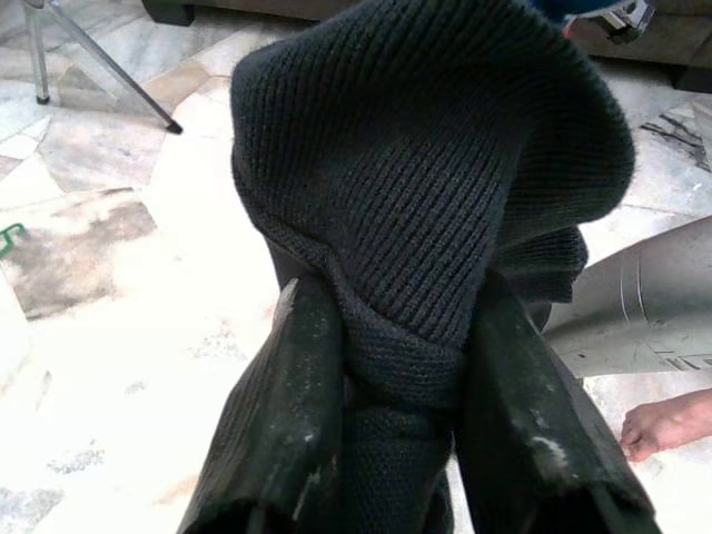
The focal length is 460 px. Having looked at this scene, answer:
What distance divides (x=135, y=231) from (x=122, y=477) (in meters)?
0.501

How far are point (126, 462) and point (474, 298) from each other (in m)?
0.859

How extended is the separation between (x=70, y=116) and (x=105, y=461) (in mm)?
896

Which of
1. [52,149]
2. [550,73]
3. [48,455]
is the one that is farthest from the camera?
[52,149]

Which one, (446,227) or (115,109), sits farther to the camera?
(115,109)

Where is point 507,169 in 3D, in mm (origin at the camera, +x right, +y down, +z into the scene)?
(23, -15, 71)

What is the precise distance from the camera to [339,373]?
64 mm

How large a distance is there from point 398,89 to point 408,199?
17 mm

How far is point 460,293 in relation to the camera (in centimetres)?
6.9

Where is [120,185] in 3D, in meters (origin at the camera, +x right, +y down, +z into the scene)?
(-0.564, -0.189, 1.047)

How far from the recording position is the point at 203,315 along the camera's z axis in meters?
0.887

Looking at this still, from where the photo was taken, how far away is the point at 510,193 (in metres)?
0.079

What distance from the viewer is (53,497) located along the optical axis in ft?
2.362

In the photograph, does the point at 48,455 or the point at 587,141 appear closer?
the point at 587,141

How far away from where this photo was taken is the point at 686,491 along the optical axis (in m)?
0.796

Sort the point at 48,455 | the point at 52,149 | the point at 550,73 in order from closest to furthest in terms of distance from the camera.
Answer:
the point at 550,73 → the point at 48,455 → the point at 52,149

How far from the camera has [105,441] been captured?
0.766 metres

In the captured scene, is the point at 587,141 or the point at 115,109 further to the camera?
the point at 115,109

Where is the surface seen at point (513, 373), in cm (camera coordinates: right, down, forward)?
(2.1, 1.5, 6.0)

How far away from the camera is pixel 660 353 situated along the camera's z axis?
0.306 m

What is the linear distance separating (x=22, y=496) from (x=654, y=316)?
0.918 metres

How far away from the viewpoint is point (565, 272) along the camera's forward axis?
0.112 meters

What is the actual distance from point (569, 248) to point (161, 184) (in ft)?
3.586
